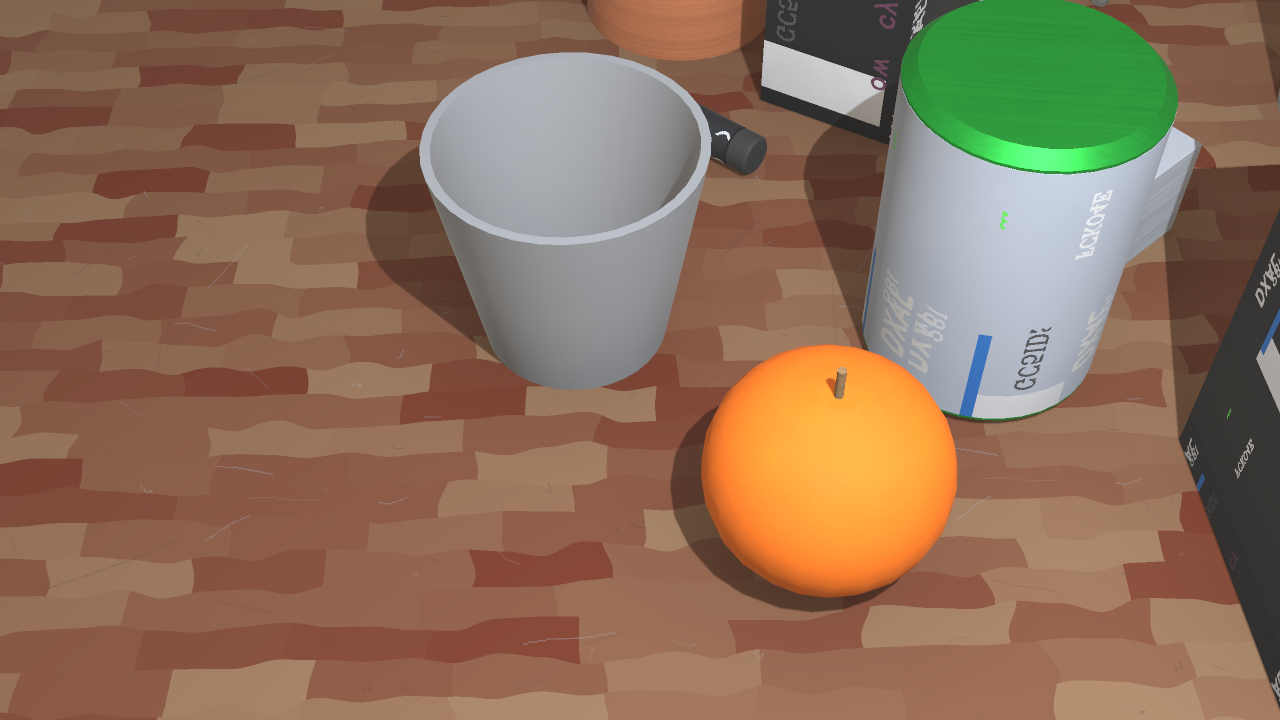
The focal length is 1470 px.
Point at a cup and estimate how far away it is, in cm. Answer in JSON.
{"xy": [569, 180], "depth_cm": 48.1}
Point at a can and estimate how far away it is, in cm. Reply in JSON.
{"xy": [1012, 200], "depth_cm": 38.4}
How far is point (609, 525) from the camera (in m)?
0.432
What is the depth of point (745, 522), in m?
0.383
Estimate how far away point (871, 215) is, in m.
0.517
